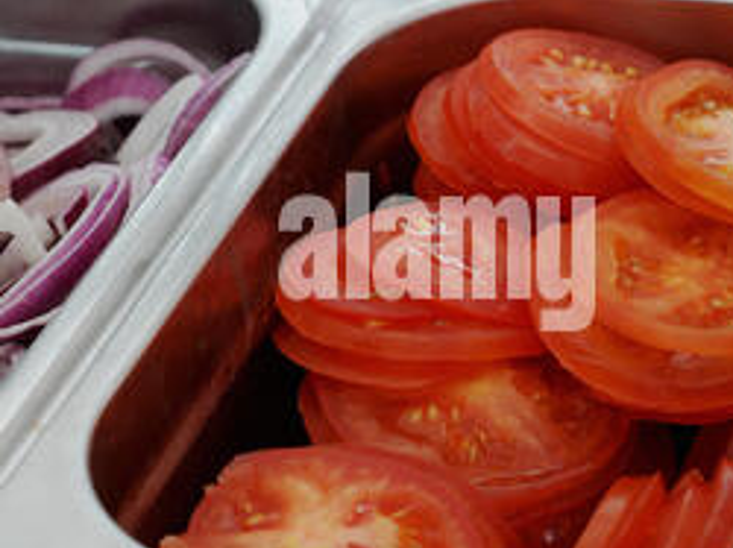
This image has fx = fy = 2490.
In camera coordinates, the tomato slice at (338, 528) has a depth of 549 mm.
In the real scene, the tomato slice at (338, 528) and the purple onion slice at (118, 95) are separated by 220 mm, point to point.
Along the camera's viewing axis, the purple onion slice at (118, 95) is 726 mm out.
